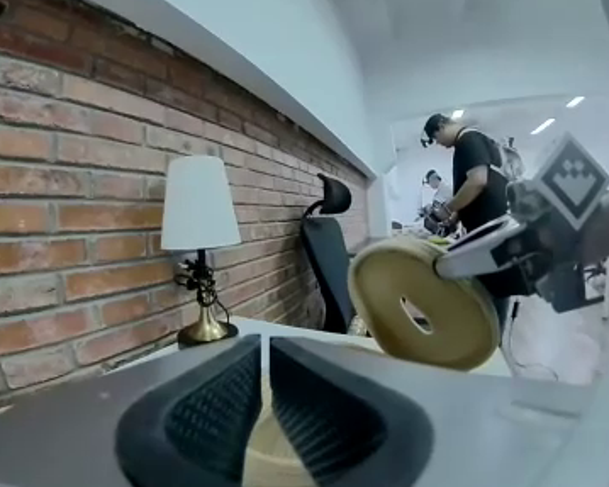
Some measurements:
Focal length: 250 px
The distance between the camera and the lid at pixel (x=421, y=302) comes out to 31.1 centimetres.
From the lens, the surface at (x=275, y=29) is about 72.0 centimetres away.
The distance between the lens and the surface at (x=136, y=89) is 41.1 centimetres.
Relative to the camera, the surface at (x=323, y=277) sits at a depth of 97.2 centimetres.
